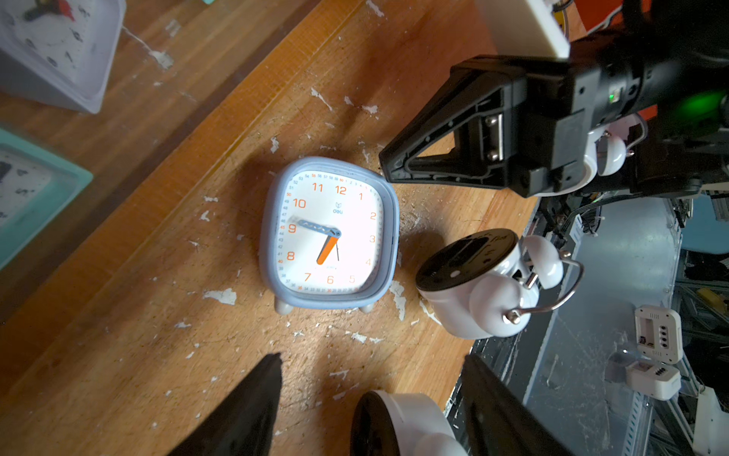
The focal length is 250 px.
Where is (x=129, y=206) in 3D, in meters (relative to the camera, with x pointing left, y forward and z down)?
(0.120, 0.128, -0.006)

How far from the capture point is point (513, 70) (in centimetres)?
14.4

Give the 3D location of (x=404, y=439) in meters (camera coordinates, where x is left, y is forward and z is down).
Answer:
(-0.021, 0.148, 0.119)

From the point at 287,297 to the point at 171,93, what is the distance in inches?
5.27

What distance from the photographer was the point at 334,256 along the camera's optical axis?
165 mm

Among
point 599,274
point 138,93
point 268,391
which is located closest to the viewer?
point 268,391

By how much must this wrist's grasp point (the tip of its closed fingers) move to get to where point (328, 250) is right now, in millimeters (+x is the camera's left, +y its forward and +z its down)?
(26, 68, -33)

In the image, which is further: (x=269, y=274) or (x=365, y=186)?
(x=365, y=186)

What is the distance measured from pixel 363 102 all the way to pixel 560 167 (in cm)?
15.3

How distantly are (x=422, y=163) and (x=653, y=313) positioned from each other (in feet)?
2.00

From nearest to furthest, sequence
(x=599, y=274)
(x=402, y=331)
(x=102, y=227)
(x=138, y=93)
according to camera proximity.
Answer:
(x=102, y=227) < (x=138, y=93) < (x=402, y=331) < (x=599, y=274)

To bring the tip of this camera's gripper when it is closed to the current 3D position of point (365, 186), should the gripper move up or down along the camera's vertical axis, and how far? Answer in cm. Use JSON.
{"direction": "up", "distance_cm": 7.3}

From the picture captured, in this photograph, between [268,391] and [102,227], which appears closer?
[268,391]

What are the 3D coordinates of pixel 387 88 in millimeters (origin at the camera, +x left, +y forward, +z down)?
(-18, 233, -113)

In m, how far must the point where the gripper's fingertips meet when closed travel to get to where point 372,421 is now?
0.11

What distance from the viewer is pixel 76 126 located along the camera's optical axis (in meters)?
0.13

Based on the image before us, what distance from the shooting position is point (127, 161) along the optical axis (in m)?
0.14

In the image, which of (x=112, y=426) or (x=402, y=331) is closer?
(x=112, y=426)

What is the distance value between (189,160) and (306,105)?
9.1 centimetres

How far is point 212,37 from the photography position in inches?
6.48

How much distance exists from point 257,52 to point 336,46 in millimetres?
66

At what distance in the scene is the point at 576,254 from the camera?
15.45 inches

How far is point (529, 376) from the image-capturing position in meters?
0.32

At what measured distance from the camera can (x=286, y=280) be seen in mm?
152

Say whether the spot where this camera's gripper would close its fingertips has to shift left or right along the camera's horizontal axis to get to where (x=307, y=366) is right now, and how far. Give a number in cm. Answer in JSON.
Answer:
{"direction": "left", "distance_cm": 4.5}

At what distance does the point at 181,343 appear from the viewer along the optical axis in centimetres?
15.3
